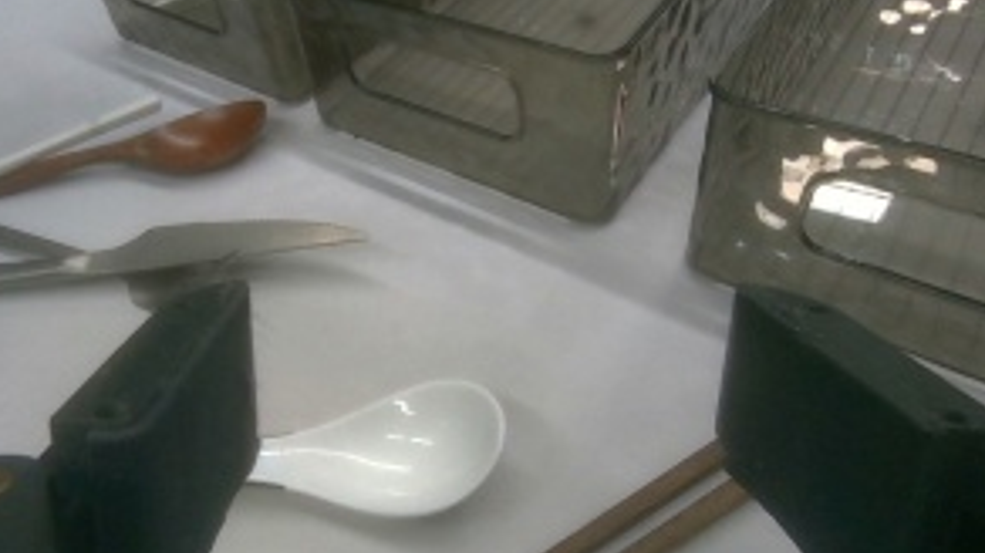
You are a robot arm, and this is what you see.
The real-world length of the white spoon located at (399, 456) comes to approximately 6.6 centimetres.
The width of the white spoon located at (399, 456) is 3.4 centimetres.
Straight-line distance, the knife located at (197, 244) to the thin brown wooden chopstick located at (703, 463): 19.8 centimetres.
